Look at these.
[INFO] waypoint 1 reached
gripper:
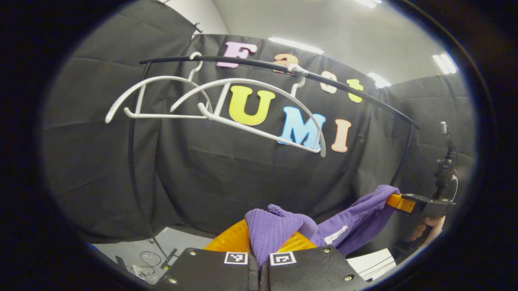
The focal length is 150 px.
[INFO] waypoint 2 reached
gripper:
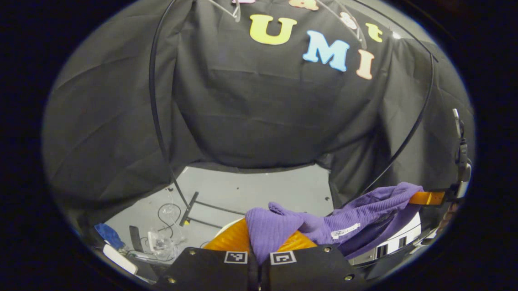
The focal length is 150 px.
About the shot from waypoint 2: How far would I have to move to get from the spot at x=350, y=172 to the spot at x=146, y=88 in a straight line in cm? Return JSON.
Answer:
{"answer_cm": 189.1}
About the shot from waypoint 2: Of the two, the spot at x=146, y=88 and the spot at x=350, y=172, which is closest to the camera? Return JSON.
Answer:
{"answer": "spot at x=146, y=88"}
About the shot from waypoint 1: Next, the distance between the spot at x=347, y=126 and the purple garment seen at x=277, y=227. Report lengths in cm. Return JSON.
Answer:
{"answer_cm": 128.0}
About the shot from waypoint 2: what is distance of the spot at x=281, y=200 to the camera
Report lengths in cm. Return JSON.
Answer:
{"answer_cm": 112.6}
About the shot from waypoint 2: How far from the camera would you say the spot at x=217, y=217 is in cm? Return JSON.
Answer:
{"answer_cm": 93.6}
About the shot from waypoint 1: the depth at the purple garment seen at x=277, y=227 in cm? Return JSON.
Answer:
{"answer_cm": 9.9}
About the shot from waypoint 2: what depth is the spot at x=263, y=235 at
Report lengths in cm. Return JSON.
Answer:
{"answer_cm": 8.9}
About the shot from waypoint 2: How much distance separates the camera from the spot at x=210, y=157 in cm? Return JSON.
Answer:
{"answer_cm": 134.1}
